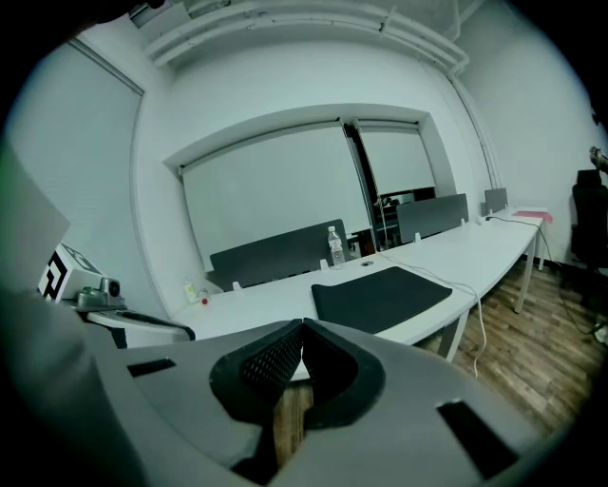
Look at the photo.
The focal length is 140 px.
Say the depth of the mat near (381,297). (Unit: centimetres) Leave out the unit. 39.2
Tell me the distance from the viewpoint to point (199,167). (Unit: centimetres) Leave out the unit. 84.6
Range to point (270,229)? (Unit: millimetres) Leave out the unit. 937
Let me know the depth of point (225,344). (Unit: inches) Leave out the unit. 2.5
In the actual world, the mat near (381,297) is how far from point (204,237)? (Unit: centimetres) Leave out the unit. 109.8
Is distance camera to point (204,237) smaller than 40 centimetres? no
